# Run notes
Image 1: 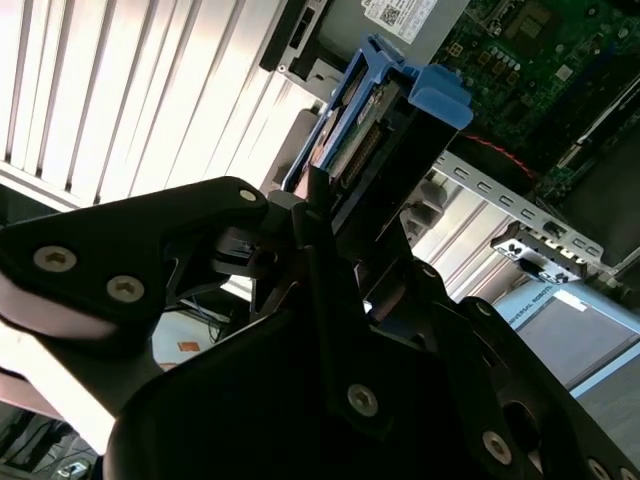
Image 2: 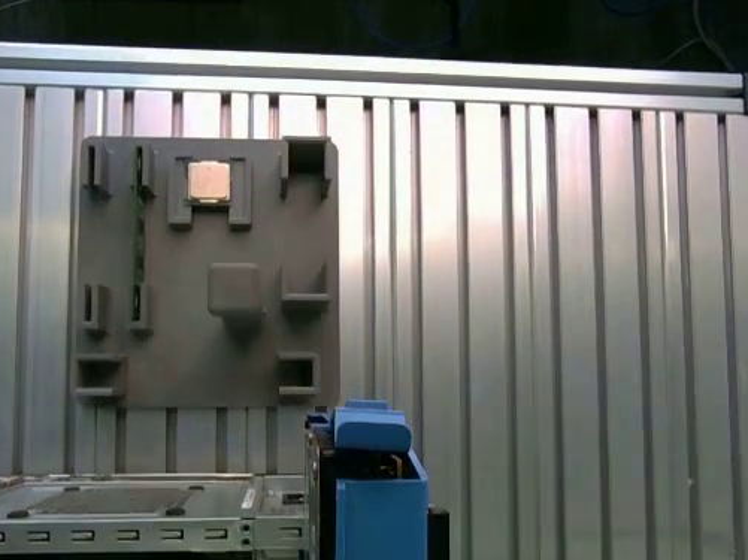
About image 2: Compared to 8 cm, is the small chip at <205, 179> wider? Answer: No.
